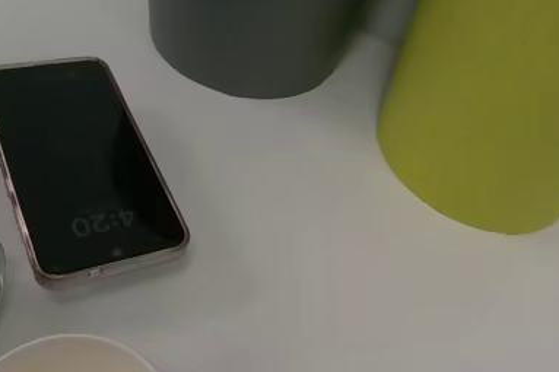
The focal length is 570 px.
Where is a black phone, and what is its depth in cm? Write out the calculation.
Position in the image: (78, 178)
Endpoints: (7, 186), (145, 143)
Size in pixels = sqrt((145 - 7)^2 + (186 - 143)^2) = 145 px
Physical size ≈ 7.9 cm
Depth = focal length * physical size / size in pixels = 570 * 7.9 / 145 = 31.1 cm
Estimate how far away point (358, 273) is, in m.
0.349
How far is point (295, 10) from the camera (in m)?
0.369
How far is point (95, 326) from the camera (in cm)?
29.7
